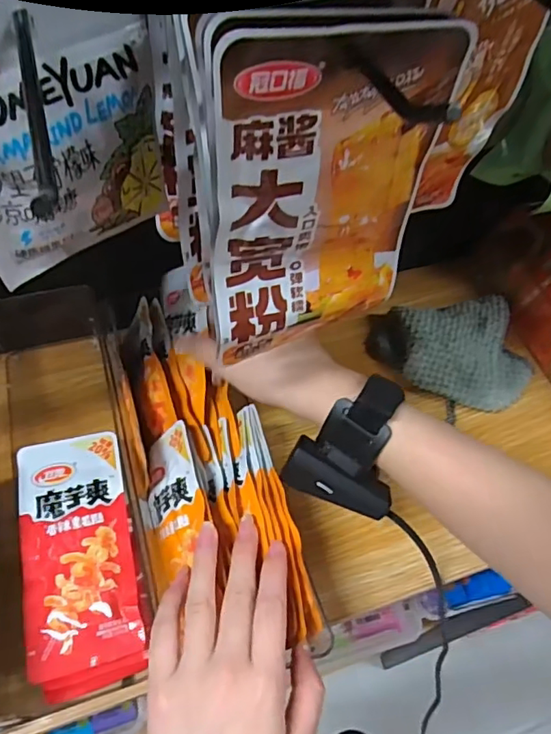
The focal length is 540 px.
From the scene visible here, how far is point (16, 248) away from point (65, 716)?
11.26 inches

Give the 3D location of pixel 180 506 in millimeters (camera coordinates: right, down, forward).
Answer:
(-61, 91, 349)

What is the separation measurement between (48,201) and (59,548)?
0.778ft

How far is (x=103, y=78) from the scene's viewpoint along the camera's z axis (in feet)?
0.661

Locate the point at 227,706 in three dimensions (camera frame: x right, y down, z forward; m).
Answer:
(-0.024, 0.166, 0.263)

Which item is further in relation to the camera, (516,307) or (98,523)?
(516,307)

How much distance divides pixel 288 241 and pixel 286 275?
2.1 cm

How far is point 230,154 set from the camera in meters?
0.179

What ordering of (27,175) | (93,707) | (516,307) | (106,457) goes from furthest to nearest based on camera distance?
(516,307), (106,457), (93,707), (27,175)

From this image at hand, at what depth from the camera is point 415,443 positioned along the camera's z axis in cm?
29.0

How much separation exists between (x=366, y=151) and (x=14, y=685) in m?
0.369

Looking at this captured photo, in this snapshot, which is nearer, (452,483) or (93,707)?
(452,483)

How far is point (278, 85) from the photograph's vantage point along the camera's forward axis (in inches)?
6.50

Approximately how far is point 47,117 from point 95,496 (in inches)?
10.14

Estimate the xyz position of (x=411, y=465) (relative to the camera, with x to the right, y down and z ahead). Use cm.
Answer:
(7.4, 5.4, 29.2)

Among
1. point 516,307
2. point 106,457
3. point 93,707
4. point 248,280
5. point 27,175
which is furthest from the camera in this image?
point 516,307

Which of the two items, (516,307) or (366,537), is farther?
(516,307)

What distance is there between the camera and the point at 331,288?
248 mm

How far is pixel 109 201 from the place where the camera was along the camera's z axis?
238 millimetres

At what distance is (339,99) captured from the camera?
0.176 meters

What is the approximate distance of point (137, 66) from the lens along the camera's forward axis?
208mm

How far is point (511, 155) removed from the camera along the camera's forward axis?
0.370m

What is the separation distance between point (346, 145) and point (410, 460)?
0.564 ft
